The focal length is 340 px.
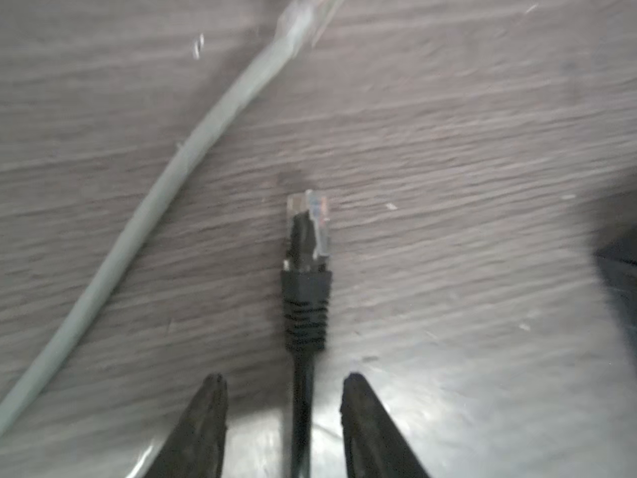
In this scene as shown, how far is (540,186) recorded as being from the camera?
0.413 ft

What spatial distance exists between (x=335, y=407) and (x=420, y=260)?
0.053 m

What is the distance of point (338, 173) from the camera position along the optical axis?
108 mm

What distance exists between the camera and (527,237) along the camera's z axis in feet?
0.416

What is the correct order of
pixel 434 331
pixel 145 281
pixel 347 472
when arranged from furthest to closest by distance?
pixel 434 331, pixel 145 281, pixel 347 472

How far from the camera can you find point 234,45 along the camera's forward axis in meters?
0.095

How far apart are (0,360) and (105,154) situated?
62mm

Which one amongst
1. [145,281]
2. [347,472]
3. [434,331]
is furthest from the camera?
[434,331]

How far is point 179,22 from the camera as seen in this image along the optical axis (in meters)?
0.091

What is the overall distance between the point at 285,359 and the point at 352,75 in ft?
0.287

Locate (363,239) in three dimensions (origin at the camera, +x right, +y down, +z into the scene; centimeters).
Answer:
(1.4, -0.1, 11.2)

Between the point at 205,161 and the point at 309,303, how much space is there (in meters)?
0.050

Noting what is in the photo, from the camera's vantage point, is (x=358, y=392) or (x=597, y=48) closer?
(x=358, y=392)

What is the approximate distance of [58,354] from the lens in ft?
0.296

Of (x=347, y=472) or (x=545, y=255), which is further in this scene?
(x=545, y=255)

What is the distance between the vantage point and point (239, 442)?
11.0 cm

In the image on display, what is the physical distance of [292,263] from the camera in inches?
4.12

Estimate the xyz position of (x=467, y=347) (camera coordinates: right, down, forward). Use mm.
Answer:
(50, 34, 126)

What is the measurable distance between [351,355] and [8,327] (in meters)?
0.103

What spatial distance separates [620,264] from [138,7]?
175 millimetres

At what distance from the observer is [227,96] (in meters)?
0.088

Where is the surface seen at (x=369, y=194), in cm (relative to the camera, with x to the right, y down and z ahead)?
(1.6, -1.4, 11.1)

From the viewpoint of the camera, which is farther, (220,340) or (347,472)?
(220,340)
